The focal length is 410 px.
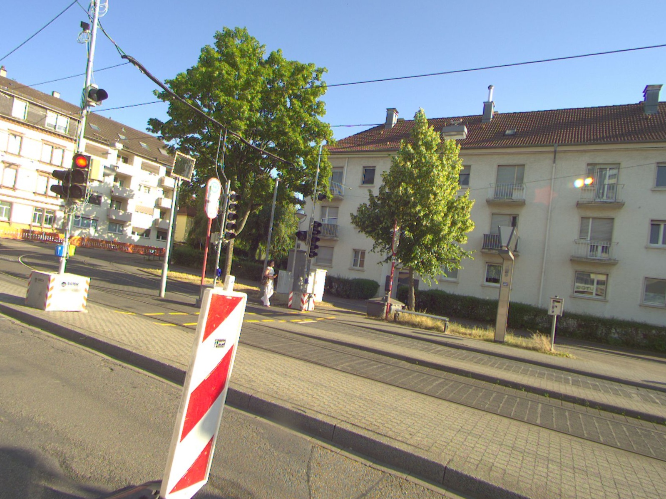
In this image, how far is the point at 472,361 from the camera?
9838 millimetres

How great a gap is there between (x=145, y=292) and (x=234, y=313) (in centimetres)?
403

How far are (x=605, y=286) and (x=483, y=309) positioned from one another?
703 centimetres

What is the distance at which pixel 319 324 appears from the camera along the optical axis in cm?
1221

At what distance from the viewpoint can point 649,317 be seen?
21.3 meters

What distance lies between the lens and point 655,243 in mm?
21788

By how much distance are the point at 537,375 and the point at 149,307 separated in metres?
9.37

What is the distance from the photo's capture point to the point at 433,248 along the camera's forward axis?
48.0 ft

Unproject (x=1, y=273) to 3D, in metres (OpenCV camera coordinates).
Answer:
(-10.85, 0.75, 13.04)

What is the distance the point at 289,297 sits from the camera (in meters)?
15.3

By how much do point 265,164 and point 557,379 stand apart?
14.9 meters

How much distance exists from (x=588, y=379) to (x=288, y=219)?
35893 mm

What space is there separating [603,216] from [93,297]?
2431 centimetres

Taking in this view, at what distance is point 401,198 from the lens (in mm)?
14051

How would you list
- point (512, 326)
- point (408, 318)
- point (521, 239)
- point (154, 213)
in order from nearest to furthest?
point (408, 318), point (512, 326), point (521, 239), point (154, 213)

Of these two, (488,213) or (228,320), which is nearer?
(228,320)

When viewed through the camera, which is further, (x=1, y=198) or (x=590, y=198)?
(x=1, y=198)

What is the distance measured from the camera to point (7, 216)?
40.5 metres

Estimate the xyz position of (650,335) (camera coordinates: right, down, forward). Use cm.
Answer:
(1357, 356, 1800)

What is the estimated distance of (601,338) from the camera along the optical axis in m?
18.8

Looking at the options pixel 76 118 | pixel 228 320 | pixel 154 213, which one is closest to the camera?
pixel 76 118

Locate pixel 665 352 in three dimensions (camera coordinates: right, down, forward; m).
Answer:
(14.09, 4.22, 17.81)

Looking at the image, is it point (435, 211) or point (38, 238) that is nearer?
point (435, 211)
